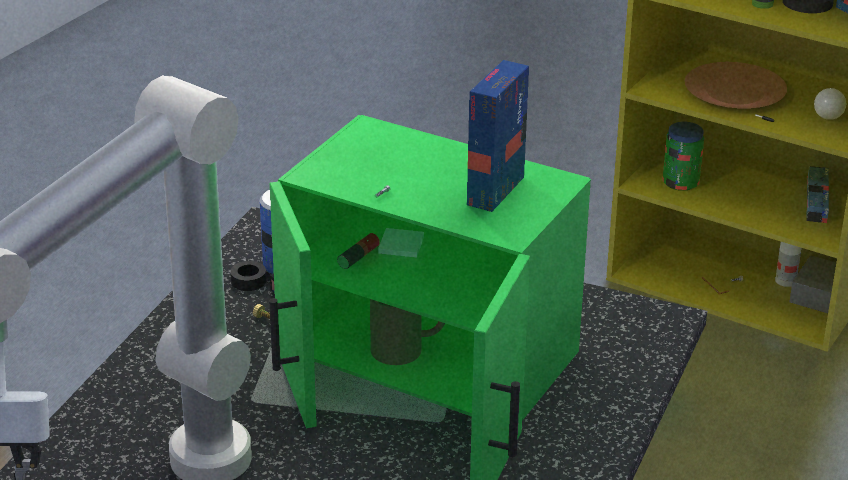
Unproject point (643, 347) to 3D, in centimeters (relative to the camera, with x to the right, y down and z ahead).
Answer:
(31.1, 15.2, 241.7)

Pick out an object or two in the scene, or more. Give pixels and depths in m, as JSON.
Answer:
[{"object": "tile", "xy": [401, 242], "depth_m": 2.363}, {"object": "box", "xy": [497, 135], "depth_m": 2.132}]

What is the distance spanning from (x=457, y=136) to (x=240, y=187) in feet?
2.168

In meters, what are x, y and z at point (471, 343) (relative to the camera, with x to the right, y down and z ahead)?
(0.067, 0.146, 2.411)

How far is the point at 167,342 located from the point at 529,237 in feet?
1.530

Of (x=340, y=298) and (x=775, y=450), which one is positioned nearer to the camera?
(x=340, y=298)

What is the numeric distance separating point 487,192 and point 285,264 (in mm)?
280

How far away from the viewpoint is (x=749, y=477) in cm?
363.1

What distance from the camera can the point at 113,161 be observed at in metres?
1.867

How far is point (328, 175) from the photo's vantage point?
88.97 inches

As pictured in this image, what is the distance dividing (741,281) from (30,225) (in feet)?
8.870

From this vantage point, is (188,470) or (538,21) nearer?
(188,470)

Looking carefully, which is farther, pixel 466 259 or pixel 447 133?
pixel 447 133

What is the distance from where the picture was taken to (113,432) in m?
2.248

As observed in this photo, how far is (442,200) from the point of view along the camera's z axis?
7.244 ft

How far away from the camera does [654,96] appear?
3959mm

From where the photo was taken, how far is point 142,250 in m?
4.361

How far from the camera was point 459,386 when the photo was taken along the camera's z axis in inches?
91.62
